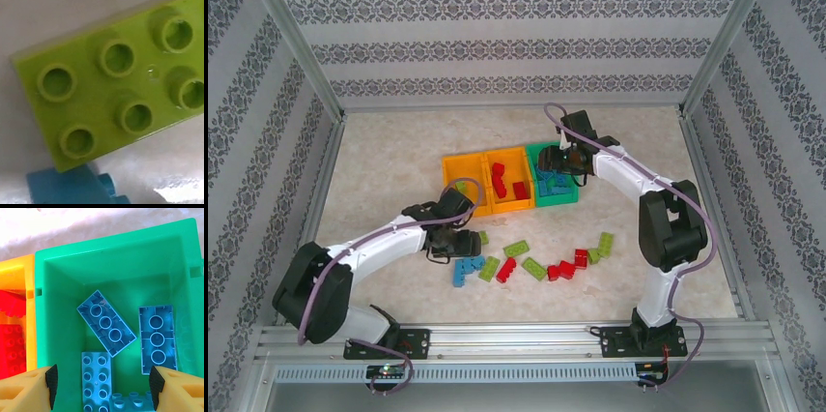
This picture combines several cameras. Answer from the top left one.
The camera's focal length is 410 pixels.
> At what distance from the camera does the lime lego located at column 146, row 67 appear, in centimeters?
about 10.6 cm
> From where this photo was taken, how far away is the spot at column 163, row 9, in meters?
about 0.106 m
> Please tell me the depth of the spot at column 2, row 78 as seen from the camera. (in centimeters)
about 11.5 cm
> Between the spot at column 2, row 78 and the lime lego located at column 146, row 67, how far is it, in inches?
about 1.6 in
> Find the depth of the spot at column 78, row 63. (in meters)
about 0.101 m
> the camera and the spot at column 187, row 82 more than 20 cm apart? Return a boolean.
false
